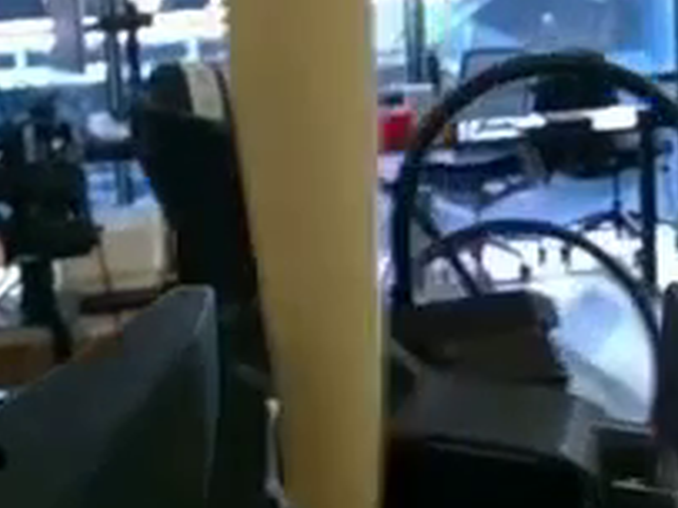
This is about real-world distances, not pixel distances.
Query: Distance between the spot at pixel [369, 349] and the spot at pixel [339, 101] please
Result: approximately 26 millimeters
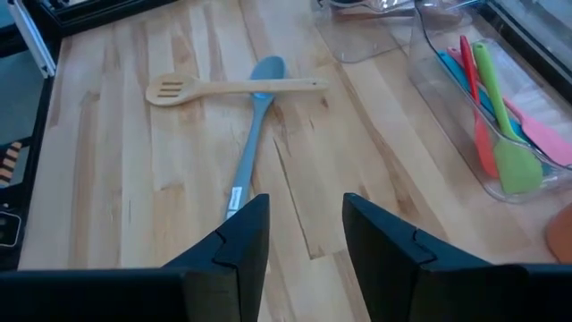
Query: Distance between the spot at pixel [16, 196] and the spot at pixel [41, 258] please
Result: approximately 118 millimeters
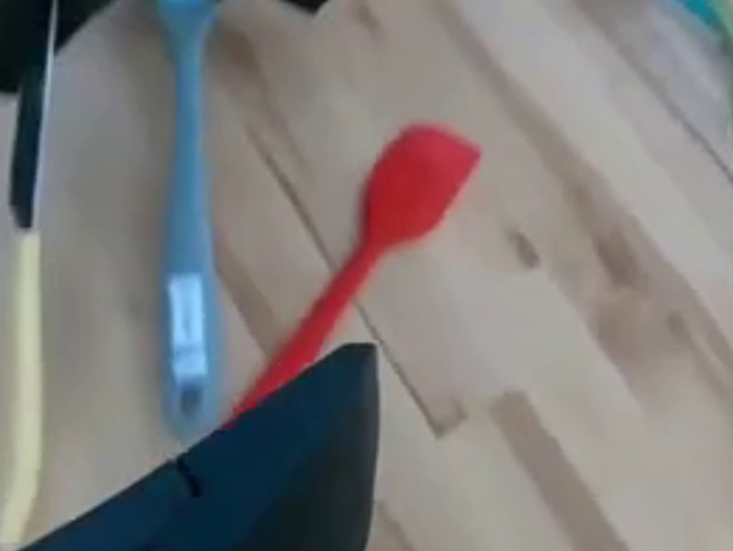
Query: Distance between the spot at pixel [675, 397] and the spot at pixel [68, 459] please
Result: approximately 252 millimeters
